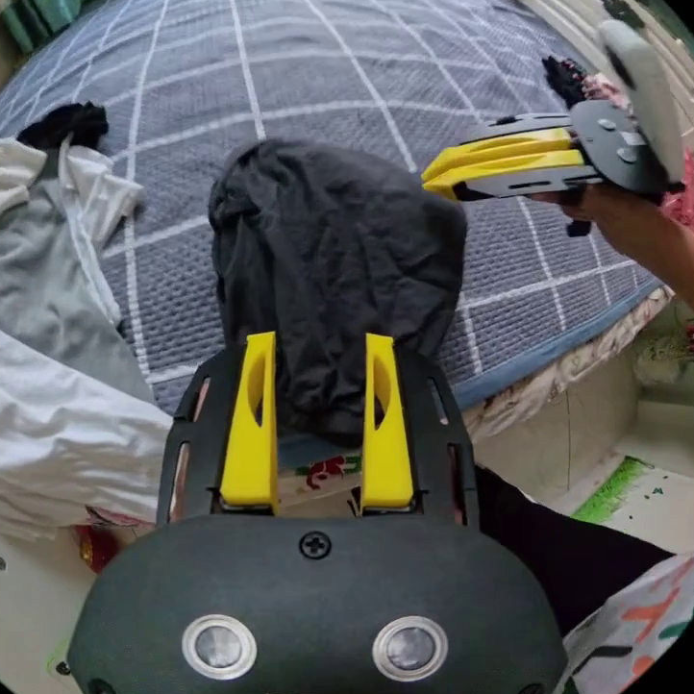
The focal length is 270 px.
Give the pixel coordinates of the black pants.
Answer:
(326, 253)

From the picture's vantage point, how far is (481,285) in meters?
0.318

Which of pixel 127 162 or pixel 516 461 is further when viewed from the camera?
pixel 516 461

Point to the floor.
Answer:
(624, 483)

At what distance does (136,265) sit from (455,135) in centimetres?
48.7

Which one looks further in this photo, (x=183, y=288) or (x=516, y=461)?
(x=516, y=461)

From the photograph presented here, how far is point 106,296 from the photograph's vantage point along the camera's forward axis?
0.693 feet

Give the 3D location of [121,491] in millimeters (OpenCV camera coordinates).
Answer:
(-236, 160, 200)

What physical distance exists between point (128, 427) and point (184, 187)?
27.5 centimetres

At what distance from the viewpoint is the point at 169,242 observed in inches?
9.67

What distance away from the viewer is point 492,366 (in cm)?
31.2

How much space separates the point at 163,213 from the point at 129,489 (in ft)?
1.035

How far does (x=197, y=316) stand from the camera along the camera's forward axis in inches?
9.79

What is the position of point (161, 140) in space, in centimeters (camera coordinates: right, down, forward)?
(-24.6, -28.2, 24.4)

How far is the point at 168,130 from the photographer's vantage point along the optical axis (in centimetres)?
24.5

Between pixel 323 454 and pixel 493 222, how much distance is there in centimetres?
37.2

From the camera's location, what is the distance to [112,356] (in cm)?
21.0

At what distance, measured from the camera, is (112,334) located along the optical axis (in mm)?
211

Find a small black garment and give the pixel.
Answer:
(66, 123)

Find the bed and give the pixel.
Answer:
(316,41)

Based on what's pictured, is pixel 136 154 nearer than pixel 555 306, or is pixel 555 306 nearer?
pixel 136 154
